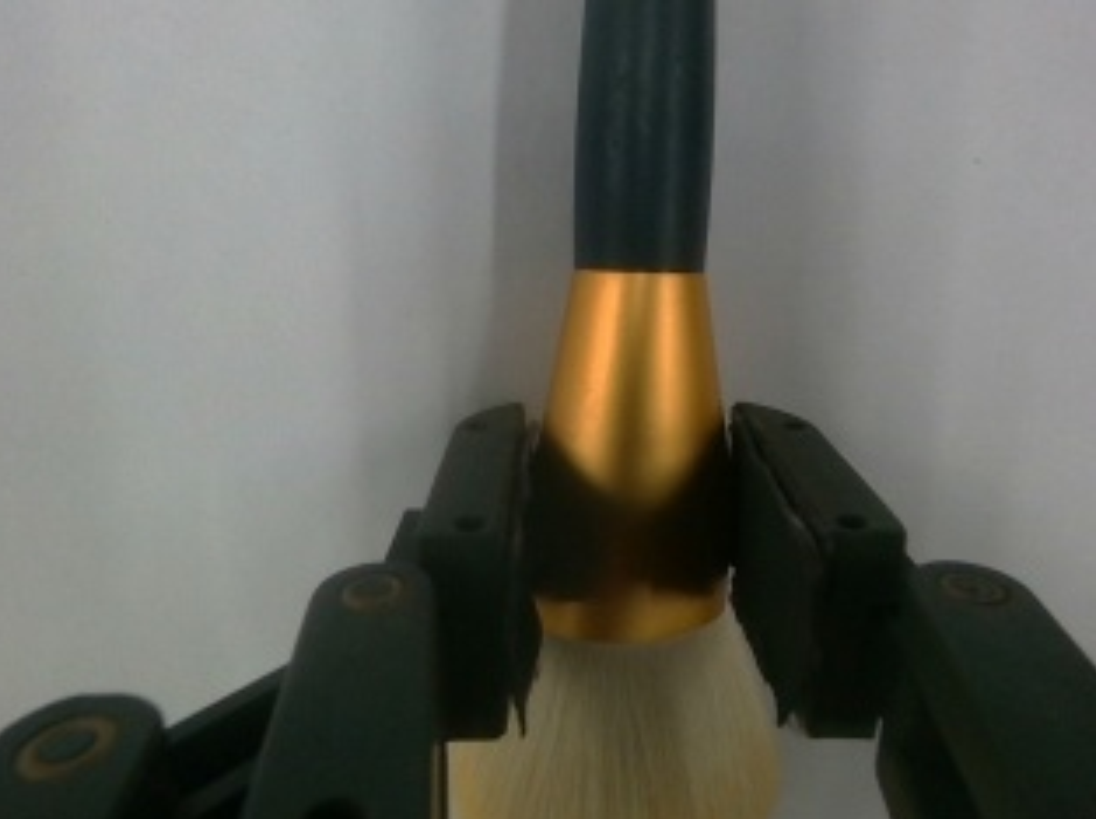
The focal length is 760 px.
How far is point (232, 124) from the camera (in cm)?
9.8
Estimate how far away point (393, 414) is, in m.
0.109
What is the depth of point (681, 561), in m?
0.084
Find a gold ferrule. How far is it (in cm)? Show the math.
Location: (632, 498)
Endpoints: (628, 274), (628, 638)
Size in the image = 638 − 274 = 364 px
True size ≈ 4.0 cm
Distance = focal length × true size / size in the image = 760 × 4.0 / 364 = 8.4 cm
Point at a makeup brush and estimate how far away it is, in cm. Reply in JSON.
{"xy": [642, 761], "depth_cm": 8.5}
